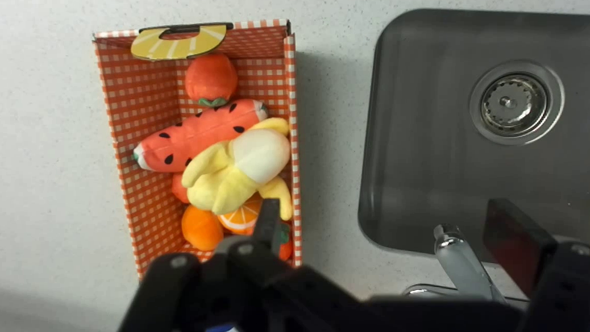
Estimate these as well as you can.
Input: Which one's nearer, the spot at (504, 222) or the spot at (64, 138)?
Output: the spot at (504, 222)
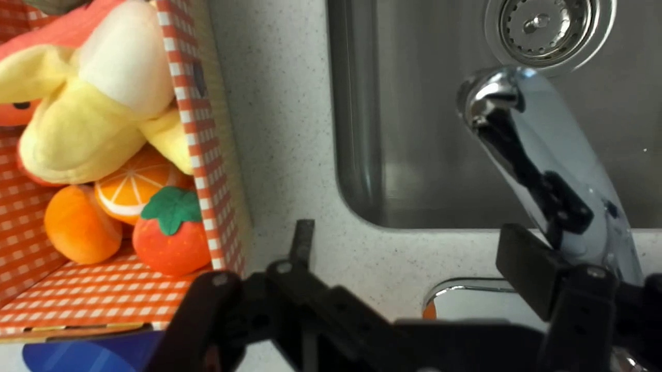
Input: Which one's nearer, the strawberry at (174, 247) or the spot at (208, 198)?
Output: the spot at (208, 198)
